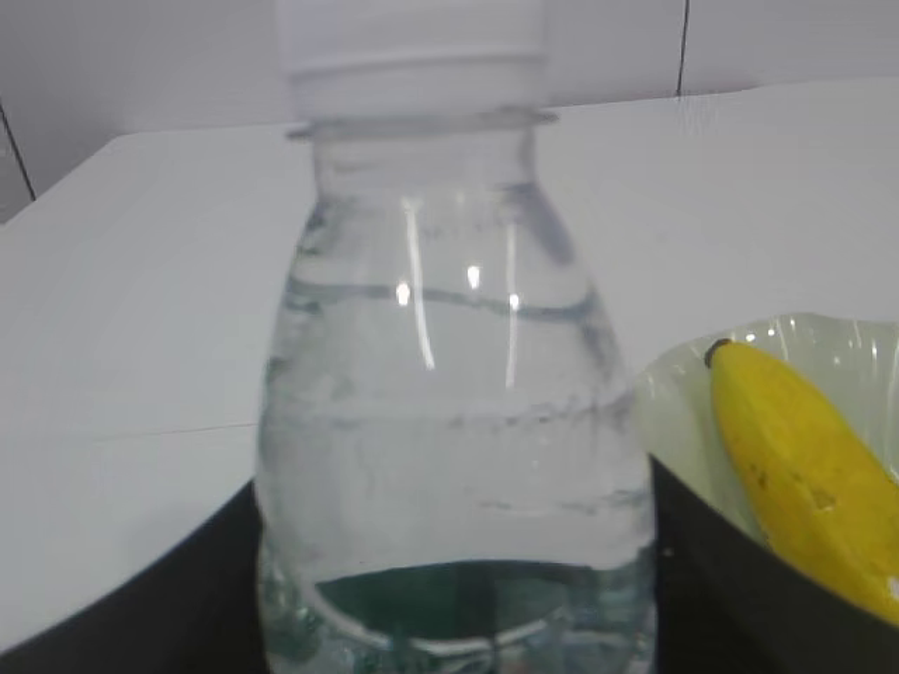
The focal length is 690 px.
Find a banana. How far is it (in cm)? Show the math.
Location: (822, 497)
Endpoints: (758, 522), (860, 440)
Span in pixels = sqrt((860 - 758)^2 + (522 - 440)^2) = 131 px
Physical span ≈ 4.0 cm
Distance from the camera = focal length * physical span / span in pixels = 690 * 4.0 / 131 = 21.1 cm
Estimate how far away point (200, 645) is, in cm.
6.5
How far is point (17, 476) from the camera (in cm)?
28.6
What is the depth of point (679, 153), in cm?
60.1
